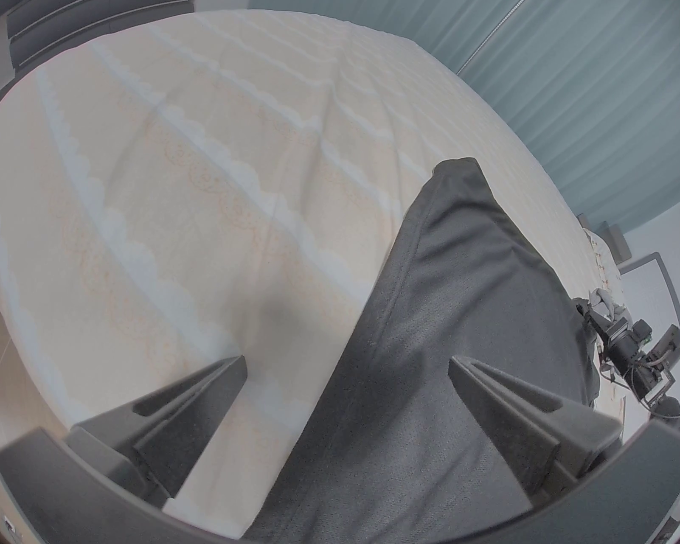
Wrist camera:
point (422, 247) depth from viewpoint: 16 cm
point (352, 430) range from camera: 10 cm
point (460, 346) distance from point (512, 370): 8 cm
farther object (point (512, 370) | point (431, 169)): Point (431, 169)
